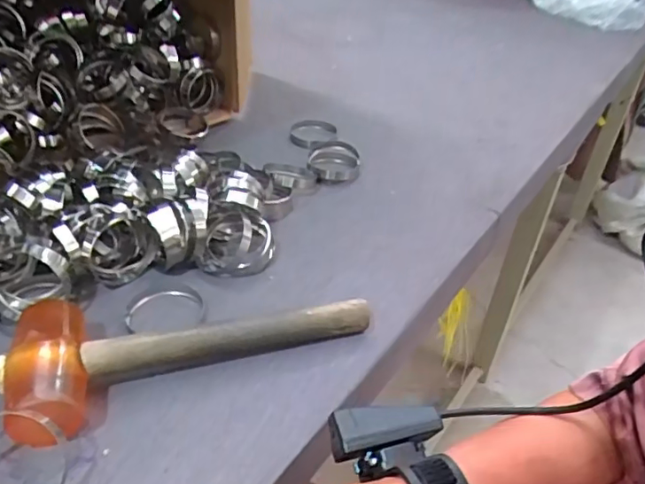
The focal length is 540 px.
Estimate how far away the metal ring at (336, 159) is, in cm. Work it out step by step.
Opposite edges: (306, 162), (360, 162)
True size ≈ 7.3 cm
Apparent size = 360 - 306 = 54 px
Distance from the camera = focal length * true size / apparent size = 540 * 7.3 / 54 = 73.0 cm
